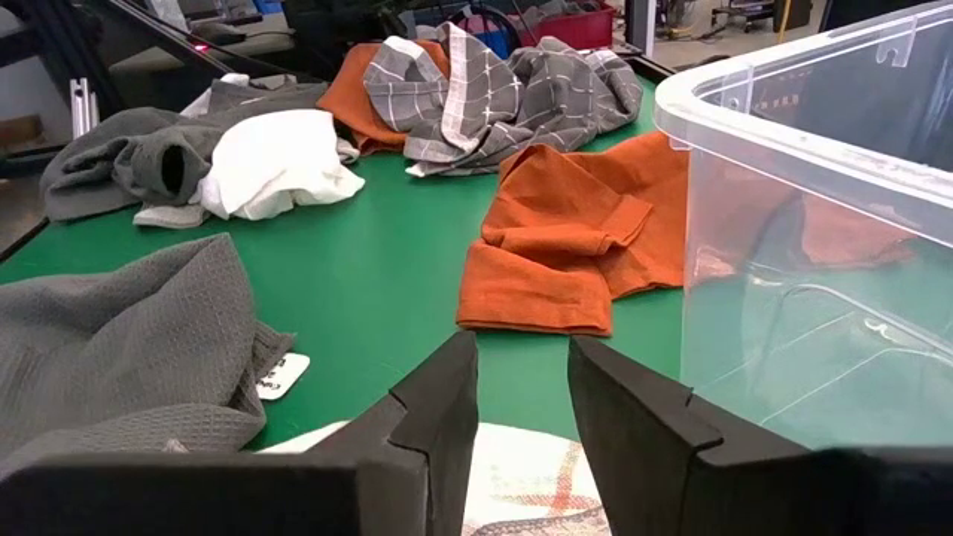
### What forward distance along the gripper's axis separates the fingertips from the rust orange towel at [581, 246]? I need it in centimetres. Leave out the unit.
21.9

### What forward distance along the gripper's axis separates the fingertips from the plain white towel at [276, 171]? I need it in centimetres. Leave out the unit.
34.3

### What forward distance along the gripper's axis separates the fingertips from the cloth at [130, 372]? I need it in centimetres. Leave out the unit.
11.9

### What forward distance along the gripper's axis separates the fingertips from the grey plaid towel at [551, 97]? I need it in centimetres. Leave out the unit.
41.7

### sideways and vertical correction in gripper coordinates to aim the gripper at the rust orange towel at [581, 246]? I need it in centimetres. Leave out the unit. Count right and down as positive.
(5.8, 4.5)

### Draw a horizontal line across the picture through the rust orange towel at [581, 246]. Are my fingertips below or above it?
below

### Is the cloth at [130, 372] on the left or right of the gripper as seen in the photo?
left

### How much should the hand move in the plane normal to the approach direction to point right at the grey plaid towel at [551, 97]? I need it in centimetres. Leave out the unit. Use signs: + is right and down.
(6.0, -4.8)

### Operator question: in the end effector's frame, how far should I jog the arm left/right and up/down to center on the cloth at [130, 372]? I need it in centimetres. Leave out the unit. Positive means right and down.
(-19.4, 8.3)

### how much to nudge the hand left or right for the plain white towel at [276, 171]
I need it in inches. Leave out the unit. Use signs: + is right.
-7.7

